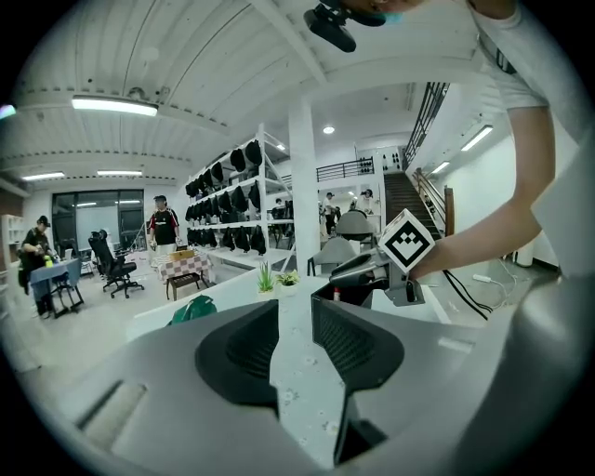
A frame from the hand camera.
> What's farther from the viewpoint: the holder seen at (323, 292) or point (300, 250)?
point (300, 250)
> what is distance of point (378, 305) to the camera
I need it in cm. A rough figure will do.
around 36 cm
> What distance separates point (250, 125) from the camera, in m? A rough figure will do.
around 1.89 m
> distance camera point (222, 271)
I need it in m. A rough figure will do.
around 2.40 m
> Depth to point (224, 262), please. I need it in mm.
around 2836 mm
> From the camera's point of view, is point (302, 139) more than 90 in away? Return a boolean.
false
